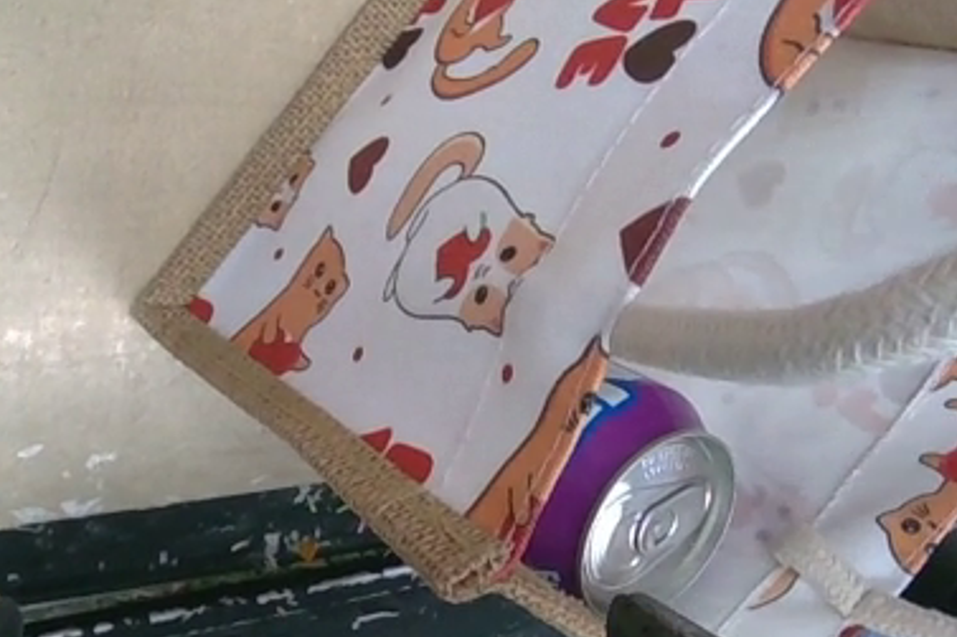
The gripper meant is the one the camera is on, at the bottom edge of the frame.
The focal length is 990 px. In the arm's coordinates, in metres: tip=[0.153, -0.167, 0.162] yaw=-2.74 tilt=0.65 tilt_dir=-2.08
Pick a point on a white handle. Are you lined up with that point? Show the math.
White handle: at (953, 303)
Spot straight below the gripper: (38, 331)
Error right in the image ≈ 0.041 m
Error up in the image ≈ 0.059 m
Image right, in the arm's axes = (cos(yaw), sin(yaw)) = (cos(-2.74), sin(-2.74)) = (-0.920, -0.391)
Image up, in the arm's axes = (-sin(yaw), cos(yaw)) = (0.391, -0.920)
Move = error right · image right + error up · image up = 0.041 · (-0.920, -0.391) + 0.059 · (0.391, -0.920) = (-0.015, -0.070) m
Target = tip + move = (0.153, -0.167) + (-0.015, -0.070) = (0.138, -0.237) m
Length of the move = √((-0.015)² + (-0.070)²) = 0.072 m
Lined up (within 0.02 m)? 0.072 ≥ 0.02, so no
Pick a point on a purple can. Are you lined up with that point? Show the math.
Purple can: at (643, 498)
Spot straight below the gripper: (38, 331)
Error right in the image ≈ 0.113 m
Error up in the image ≈ -0.030 m
Image right, in the arm's axes = (cos(yaw), sin(yaw)) = (cos(-2.74), sin(-2.74)) = (-0.920, -0.391)
Image up, in the arm's axes = (-sin(yaw), cos(yaw)) = (0.391, -0.920)
Move = error right · image right + error up · image up = 0.113 · (-0.920, -0.391) + (-0.030) · (0.391, -0.920) = (-0.116, -0.017) m
Target = tip + move = (0.153, -0.167) + (-0.116, -0.017) = (0.037, -0.184) m
Length of the move = √((-0.116)² + (-0.017)²) = 0.117 m
Lined up (within 0.02 m)? 0.117 ≥ 0.02, so no
